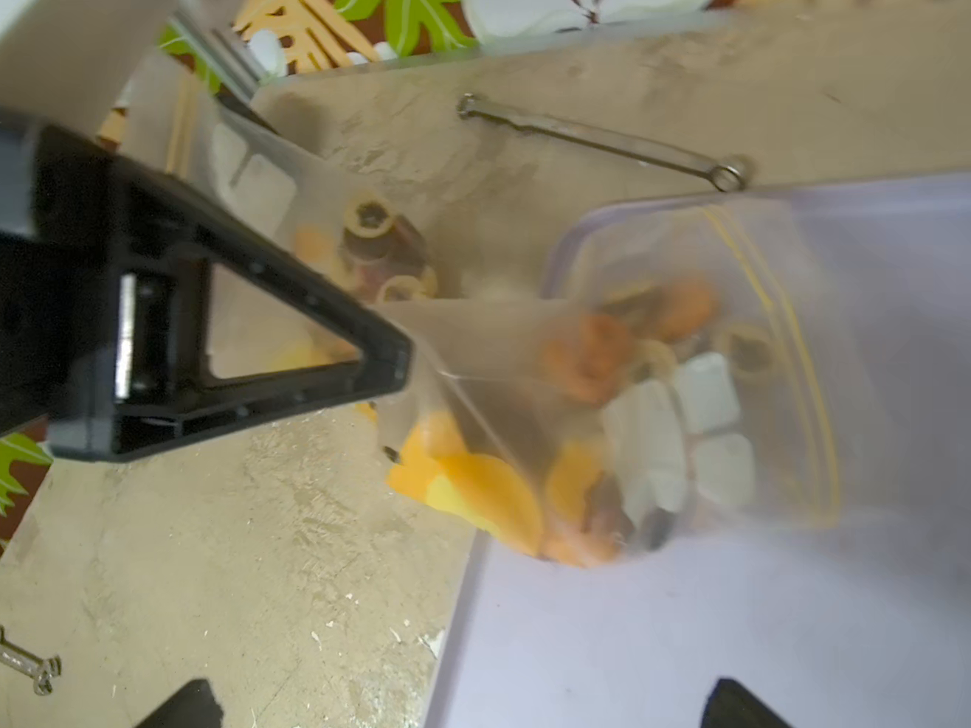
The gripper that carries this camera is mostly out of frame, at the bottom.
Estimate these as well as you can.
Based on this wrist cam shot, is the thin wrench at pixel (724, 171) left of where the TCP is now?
no
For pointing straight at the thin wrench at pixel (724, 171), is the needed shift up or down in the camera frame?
Looks like up.
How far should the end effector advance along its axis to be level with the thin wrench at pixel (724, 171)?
Close to 23.3 centimetres.
